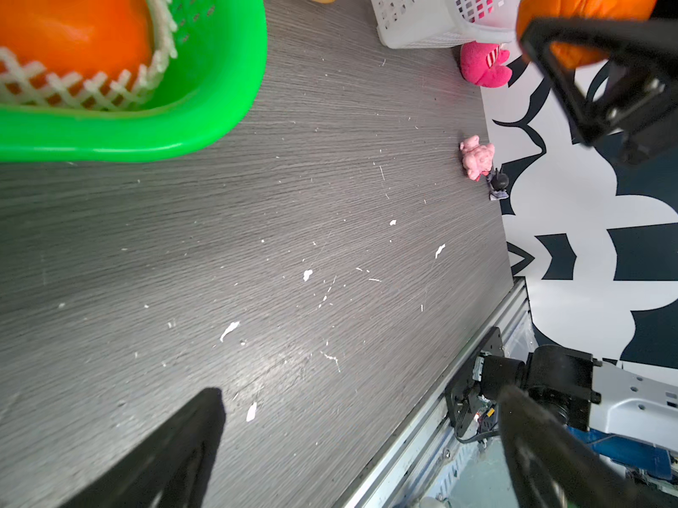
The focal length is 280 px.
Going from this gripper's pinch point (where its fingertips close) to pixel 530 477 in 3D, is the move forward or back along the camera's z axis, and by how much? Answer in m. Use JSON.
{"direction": "back", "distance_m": 0.018}

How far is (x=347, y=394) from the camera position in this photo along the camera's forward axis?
0.912ft

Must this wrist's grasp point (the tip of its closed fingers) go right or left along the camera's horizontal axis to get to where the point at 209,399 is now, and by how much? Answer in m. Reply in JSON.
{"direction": "left", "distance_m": 0.046}

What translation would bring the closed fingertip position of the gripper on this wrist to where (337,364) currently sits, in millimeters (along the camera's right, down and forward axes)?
(-5, 50, 175)

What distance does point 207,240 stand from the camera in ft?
0.659

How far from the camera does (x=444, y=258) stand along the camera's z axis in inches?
16.61

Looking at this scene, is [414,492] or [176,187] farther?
[414,492]

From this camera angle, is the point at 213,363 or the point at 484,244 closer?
the point at 213,363

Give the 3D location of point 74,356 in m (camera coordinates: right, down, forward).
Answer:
(-0.136, 0.049, 0.155)

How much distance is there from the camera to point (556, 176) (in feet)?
1.869

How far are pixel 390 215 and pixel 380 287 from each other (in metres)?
0.083

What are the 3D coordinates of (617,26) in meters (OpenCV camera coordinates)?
(0.135, -0.104, 0.127)

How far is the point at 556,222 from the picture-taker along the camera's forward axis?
590 mm

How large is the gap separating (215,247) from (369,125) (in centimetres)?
21.7

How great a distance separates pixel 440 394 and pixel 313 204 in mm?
300

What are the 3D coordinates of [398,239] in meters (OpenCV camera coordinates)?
(0.076, -0.018, 0.348)

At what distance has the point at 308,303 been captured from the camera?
254 mm

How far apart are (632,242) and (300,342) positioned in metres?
0.654

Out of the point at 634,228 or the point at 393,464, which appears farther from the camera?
the point at 634,228

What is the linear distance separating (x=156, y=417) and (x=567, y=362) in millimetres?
434

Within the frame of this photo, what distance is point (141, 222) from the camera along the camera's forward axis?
17.6 centimetres

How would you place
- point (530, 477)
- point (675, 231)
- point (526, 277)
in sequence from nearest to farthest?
point (530, 477) < point (675, 231) < point (526, 277)

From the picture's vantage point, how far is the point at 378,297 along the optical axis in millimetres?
316

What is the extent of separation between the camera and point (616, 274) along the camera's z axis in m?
0.541

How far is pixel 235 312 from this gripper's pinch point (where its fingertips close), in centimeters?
13.9

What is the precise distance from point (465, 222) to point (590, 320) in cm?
39.3

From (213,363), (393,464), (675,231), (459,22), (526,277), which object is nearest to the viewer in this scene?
(213,363)
